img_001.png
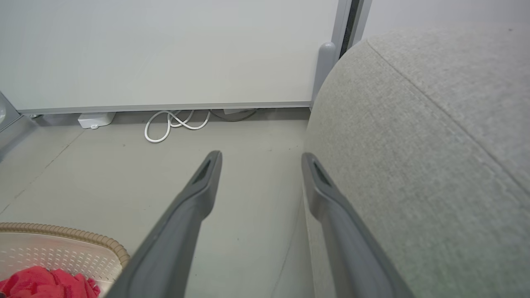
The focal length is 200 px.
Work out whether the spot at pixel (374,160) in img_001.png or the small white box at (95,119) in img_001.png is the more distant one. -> the small white box at (95,119) in img_001.png
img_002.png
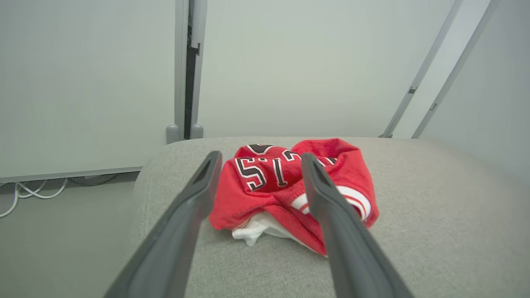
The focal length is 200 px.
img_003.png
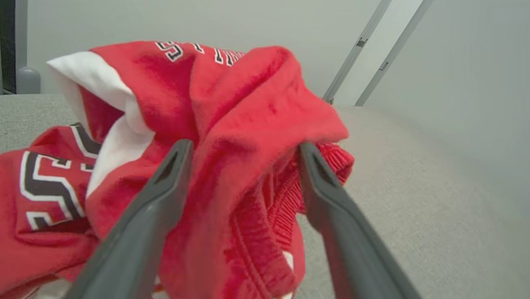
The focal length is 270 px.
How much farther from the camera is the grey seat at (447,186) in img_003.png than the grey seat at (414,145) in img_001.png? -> 357 millimetres
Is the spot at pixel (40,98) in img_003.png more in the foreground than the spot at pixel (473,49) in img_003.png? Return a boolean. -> true
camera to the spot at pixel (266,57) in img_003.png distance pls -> about 136 millimetres
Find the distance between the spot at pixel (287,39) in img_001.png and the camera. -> about 479 millimetres
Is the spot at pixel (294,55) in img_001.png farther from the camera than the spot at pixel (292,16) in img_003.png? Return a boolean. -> false
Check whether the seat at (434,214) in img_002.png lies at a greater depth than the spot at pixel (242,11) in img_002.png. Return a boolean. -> false
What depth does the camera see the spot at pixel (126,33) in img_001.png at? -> about 461 millimetres
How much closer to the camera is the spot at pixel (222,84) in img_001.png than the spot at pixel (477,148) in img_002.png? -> 209 millimetres
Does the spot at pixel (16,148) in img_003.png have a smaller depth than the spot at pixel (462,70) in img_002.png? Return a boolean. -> true
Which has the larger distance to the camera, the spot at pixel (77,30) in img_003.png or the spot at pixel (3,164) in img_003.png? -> the spot at pixel (77,30) in img_003.png
